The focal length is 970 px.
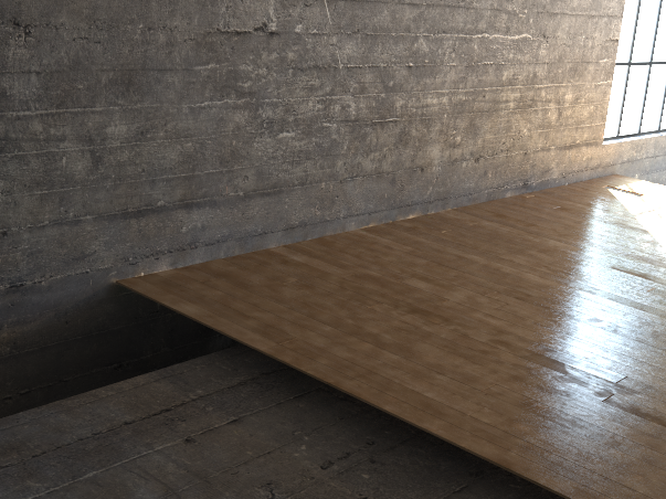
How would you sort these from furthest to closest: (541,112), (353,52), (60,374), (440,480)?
(541,112) > (353,52) > (60,374) > (440,480)

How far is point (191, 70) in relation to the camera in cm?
339

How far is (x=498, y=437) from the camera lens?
2.55 metres

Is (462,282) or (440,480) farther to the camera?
(462,282)

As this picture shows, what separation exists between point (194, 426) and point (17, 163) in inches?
39.6

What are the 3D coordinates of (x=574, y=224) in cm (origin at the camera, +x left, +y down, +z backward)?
(-119, -12, -475)

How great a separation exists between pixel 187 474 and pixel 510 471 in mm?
781

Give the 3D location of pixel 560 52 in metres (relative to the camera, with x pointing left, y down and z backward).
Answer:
(-1.24, -1.08, -5.20)

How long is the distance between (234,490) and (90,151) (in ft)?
4.35

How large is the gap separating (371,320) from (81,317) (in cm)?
97

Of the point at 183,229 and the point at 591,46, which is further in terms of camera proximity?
the point at 591,46

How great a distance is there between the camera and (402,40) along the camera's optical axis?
4.18 metres

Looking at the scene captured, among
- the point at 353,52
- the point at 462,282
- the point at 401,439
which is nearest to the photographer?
the point at 401,439

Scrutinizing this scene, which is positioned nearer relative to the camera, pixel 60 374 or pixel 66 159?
pixel 66 159

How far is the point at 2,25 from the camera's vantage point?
285 centimetres

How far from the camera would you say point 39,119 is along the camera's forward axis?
303cm

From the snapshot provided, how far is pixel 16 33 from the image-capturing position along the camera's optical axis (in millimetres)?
2890

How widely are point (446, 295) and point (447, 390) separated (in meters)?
0.82

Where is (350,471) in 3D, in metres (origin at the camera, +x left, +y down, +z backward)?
(-0.05, 0.55, -2.49)

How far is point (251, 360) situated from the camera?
3.08 metres

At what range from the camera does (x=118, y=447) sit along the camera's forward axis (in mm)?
2512

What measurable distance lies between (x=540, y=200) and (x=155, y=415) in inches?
120

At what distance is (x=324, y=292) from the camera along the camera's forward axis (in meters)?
3.49
